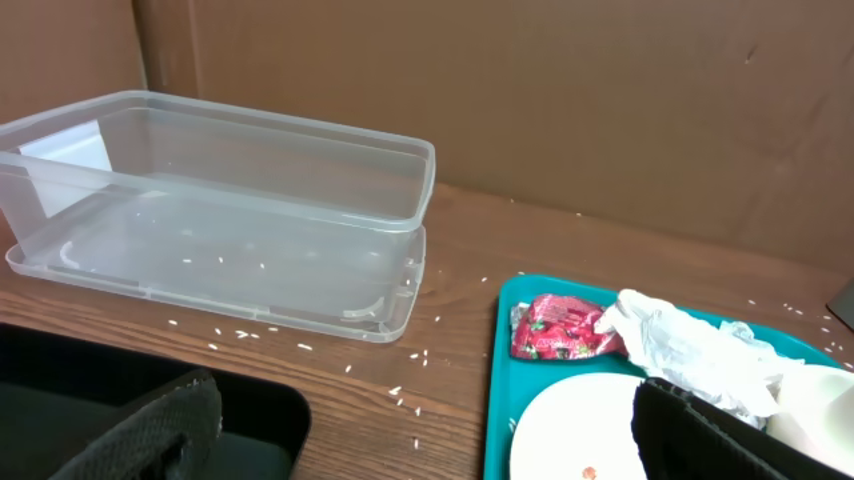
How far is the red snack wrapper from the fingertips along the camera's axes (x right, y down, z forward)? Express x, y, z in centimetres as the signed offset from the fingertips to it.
(10.2, 4.1, 24.7)
